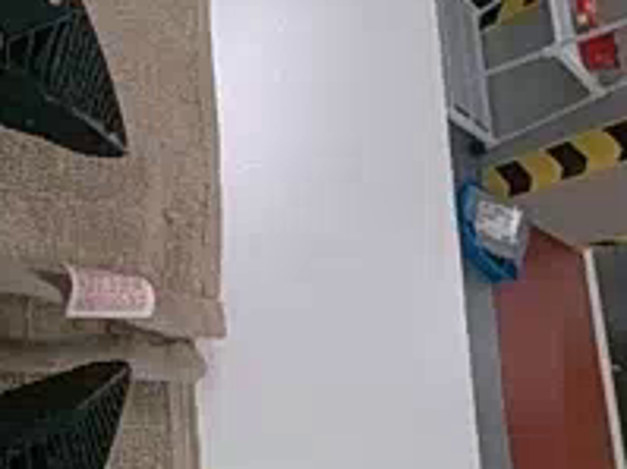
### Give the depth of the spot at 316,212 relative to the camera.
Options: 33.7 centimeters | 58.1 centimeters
33.7 centimeters

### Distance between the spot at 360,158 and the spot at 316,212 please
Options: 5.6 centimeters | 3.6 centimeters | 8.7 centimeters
5.6 centimeters

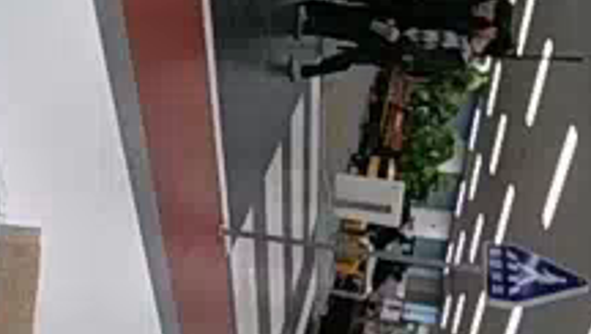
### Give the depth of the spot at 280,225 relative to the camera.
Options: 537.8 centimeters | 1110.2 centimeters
537.8 centimeters

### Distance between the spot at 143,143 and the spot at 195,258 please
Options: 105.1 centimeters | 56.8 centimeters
105.1 centimeters

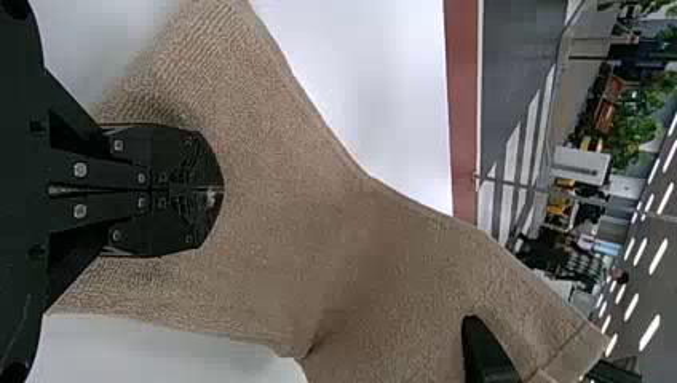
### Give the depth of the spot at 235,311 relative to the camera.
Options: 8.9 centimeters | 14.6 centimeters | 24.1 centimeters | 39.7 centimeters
24.1 centimeters

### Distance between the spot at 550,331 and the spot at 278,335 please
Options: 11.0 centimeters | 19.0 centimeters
19.0 centimeters

